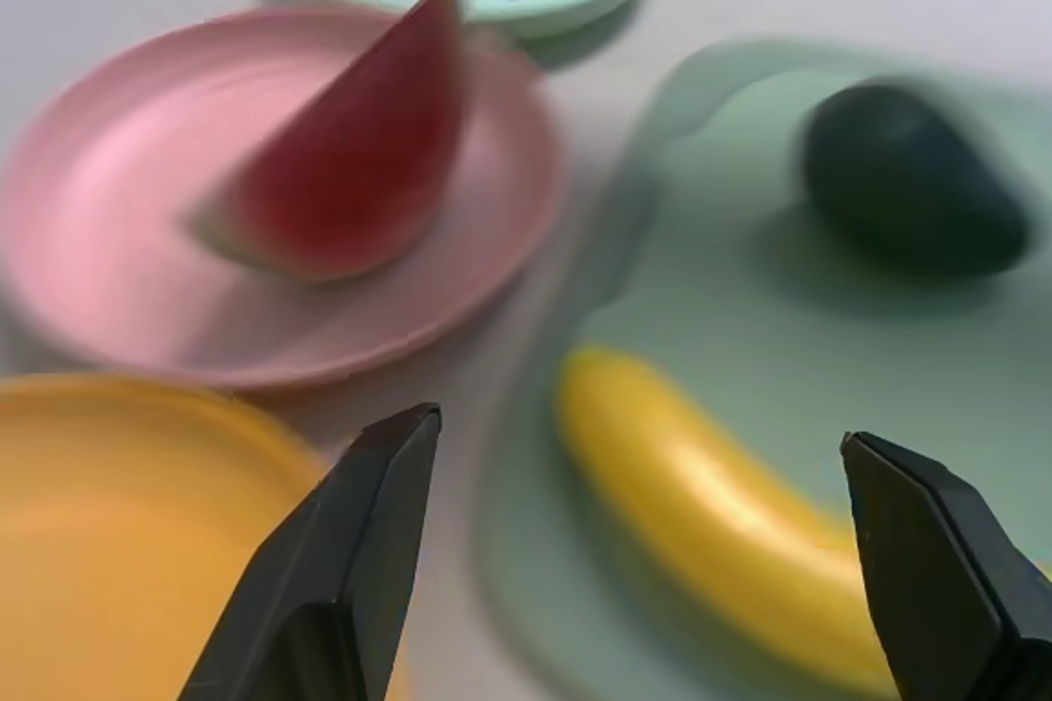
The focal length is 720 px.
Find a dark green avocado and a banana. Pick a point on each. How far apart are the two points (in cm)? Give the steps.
Dark green avocado: pixel (896, 179), depth ≈ 24.2 cm
Banana: pixel (730, 530), depth ≈ 17.8 cm
Difference across the image ≈ 12.8 cm
Depth difference = 24.2 - 17.8 = 6.4 cm
Straight-line distance = √(difference across the image² + depth difference²) = √(12.8² + 6.4²) = 14.3 cm
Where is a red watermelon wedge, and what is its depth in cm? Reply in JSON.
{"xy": [341, 188], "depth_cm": 21.5}
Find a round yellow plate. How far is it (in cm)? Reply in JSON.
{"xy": [142, 488], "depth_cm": 20.7}
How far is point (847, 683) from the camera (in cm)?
18.7
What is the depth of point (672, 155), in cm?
30.3
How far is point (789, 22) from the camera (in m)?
0.362
